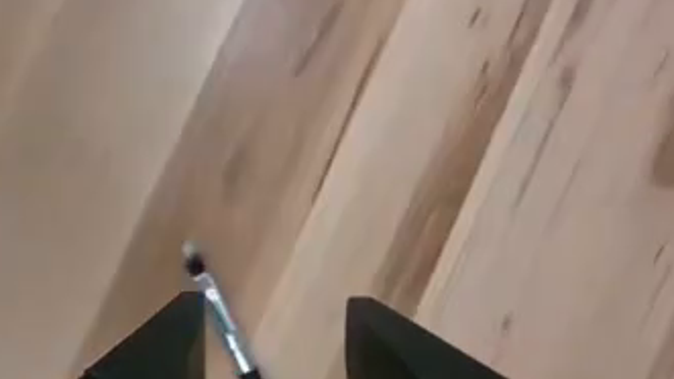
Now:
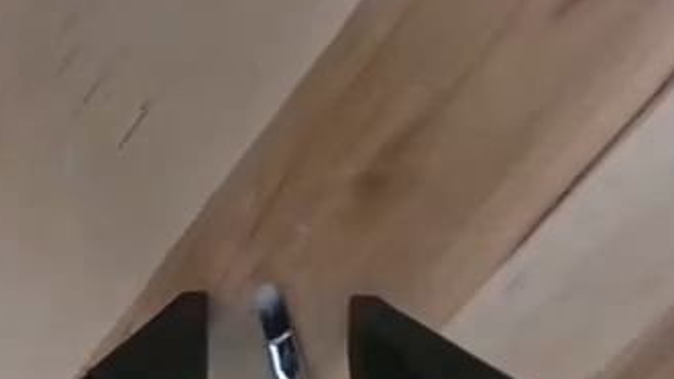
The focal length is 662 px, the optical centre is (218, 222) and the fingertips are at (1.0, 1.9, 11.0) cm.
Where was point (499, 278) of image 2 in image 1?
[309, 224]
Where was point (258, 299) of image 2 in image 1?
[184, 252]
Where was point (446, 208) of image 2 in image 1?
[273, 183]
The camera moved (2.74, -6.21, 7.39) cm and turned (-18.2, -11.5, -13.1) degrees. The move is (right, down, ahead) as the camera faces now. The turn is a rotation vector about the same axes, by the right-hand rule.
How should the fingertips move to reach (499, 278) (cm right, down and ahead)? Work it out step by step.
Same point in image 1: (309, 224)
Lens distortion: small
Corrected for the turn = (309, 224) rotated by (18.2, 11.5, 13.1) degrees = (480, 42)
Shift in y = 42 − 278 = -236 px
Pixels from centre = 42 − 222 = -180 px
Depth = (focal length × move down − pixels from centre × move ahead) ÷ shift = (662 × (-6.21) − (-180) × 7.39) ÷ (-236) = (-4111.02 − (-1330.2)) ÷ (-236) = -2780.82 ÷ (-236) = 11.8 cm
Right of the camera = (x − centre x) × depth ÷ focal length = (499 − 218) × 11.8 ÷ 662 = 5.0 cm
Down from the camera = (y − centre y) × depth ÷ focal length = (278 − 222) × 11.8 ÷ 662 = 1.0 cm
From the fingertips = (right, down, depth) − fingertips = (5.0, 1.0, 11.8) − (1.0, 1.9, 11.0) = (4.0, -0.9, 0.8) cm
Between the fingers? maybe
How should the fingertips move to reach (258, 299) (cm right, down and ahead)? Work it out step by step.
Same point in image 1: (184, 252)
Lens distortion: small
Corrected for the turn = (184, 252) rotated by (18.2, 11.5, 13.1) degrees = (338, 44)
Shift in y = 44 − 299 = -255 px
Pixels from centre = 44 − 222 = -178 px
Depth = (focal length × move down − pixels from centre × move ahead) ÷ shift = (662 × (-6.21) − (-178) × 7.39) ÷ (-255) = (-4111.02 − (-1315.42)) ÷ (-255) = -2795.6 ÷ (-255) = 11.0 cm
Right of the camera = (x − centre x) × depth ÷ focal length = (258 − 218) × 11.0 ÷ 662 = 0.7 cm
Down from the camera = (y − centre y) × depth ÷ focal length = (299 − 222) × 11.0 ÷ 662 = 1.3 cm
From the fingertips = (right, down, depth) − fingertips = (0.7, 1.3, 11.0) − (1.0, 1.9, 11.0) = (-0.3, -0.6, 0.0) cm
Between the fingers? yes
